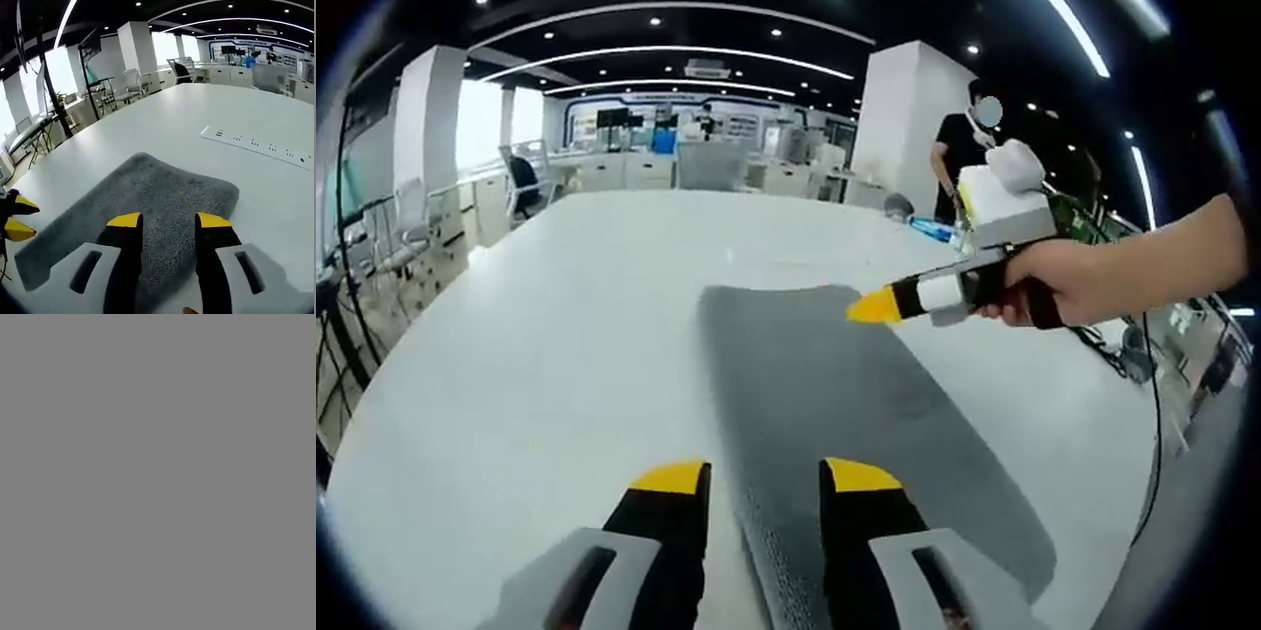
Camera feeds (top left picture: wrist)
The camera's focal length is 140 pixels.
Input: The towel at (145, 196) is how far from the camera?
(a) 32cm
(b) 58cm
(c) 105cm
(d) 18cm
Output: (d)
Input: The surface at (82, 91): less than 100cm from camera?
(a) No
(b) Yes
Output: (a)
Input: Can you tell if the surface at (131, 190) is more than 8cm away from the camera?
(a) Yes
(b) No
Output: (a)
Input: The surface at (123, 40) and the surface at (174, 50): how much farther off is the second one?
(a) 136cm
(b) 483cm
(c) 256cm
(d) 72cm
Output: (a)
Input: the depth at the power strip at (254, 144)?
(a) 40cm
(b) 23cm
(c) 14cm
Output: (b)
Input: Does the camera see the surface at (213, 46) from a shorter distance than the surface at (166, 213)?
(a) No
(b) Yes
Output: (a)
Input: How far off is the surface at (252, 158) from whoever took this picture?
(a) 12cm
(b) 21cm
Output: (b)
